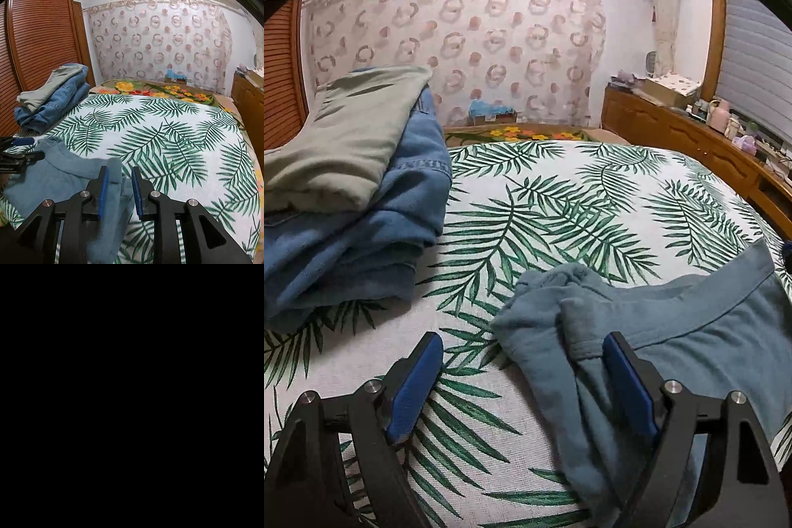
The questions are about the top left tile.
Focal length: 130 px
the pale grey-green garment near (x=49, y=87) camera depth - 28.4 cm
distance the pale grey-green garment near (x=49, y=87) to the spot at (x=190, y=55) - 186.0 cm
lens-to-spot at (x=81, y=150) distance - 22.9 cm
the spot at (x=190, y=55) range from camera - 145.2 cm
